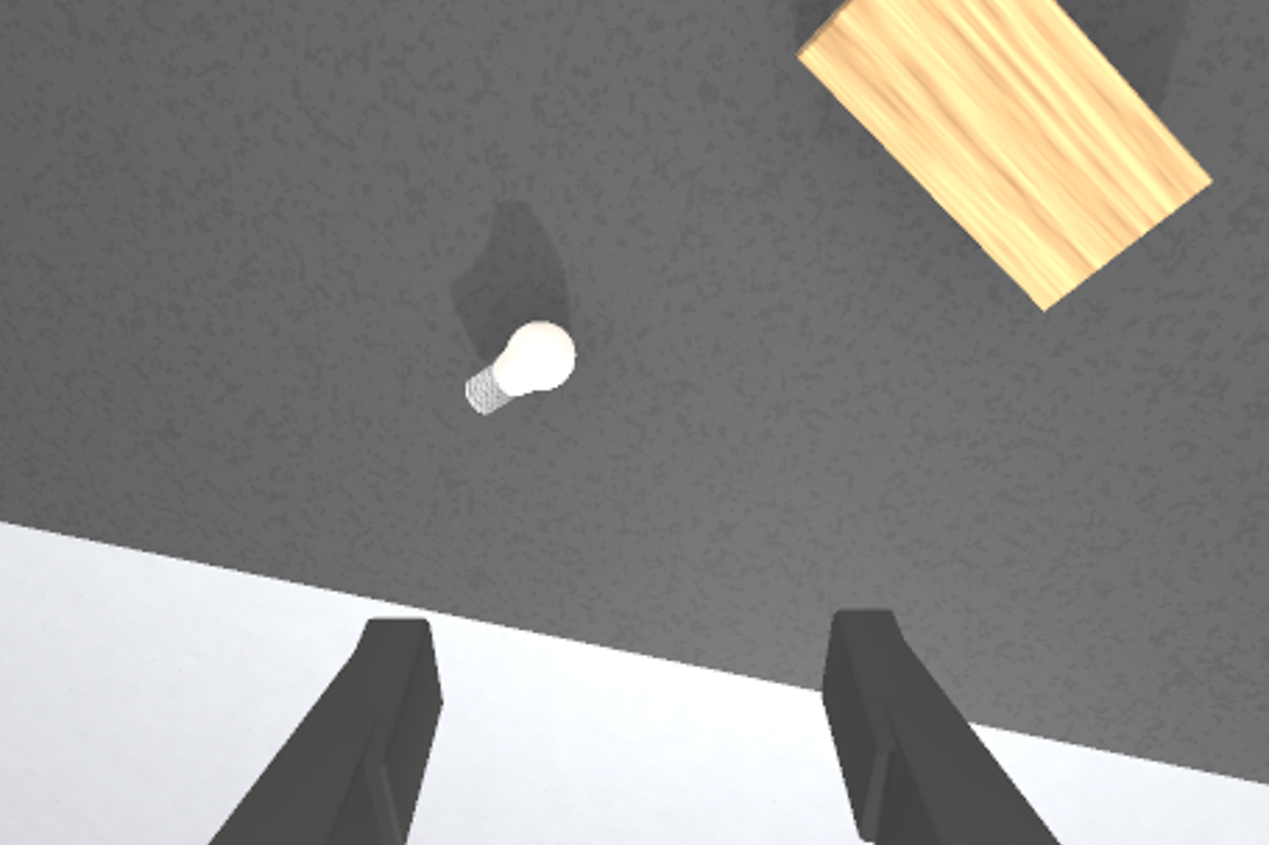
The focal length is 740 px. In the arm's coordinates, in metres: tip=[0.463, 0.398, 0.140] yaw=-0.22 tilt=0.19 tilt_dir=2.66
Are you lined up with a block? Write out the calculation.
Block: pixel (999, 104)
Going straight down, the gripper lands at: (703, 366)
Offset right in the picture ≈ 0.060 m
Offset up in the picture ≈ 0.076 m
Picture right, in the arm's axes = (cos(yaw), sin(yaw)) = (cos(-0.22), sin(-0.22)) = (0.976, -0.218)
Picture up, in the arm's axes = (-sin(yaw), cos(yaw)) = (0.218, 0.976)
Move = offset right × picture right + offset up × picture up = 0.060 × (0.976, -0.218) + 0.076 × (0.218, 0.976) = (0.075, 0.061) m
Goal = tip + move = (0.463, 0.398) + (0.075, 0.061) = (0.538, 0.459) m
Length of the move = √(0.075² + 0.061²) = 0.097 m
Lined up (within 0.02 m)? 0.097 ≥ 0.02, so no
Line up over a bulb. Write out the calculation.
Bulb: pixel (522, 366)
Going straight down, the gripper lands at: (703, 366)
Offset right in the picture ≈ -0.048 m
Offset up in the picture ≈ 0.005 m
Picture right, in the arm's axes = (cos(yaw), sin(yaw)) = (cos(-0.22), sin(-0.22)) = (0.976, -0.218)
Picture up, in the arm's axes = (-sin(yaw), cos(yaw)) = (0.218, 0.976)
Move = offset right × picture right + offset up × picture up = -0.048 × (0.976, -0.218) + 0.005 × (0.218, 0.976) = (-0.046, 0.015) m
Goal = tip + move = (0.463, 0.398) + (-0.046, 0.015) = (0.417, 0.413) m
Length of the move = √((-0.046)² + 0.015²) = 0.048 m
Lined up to begin with (within 0.02 m)? 0.048 ≥ 0.02, so no
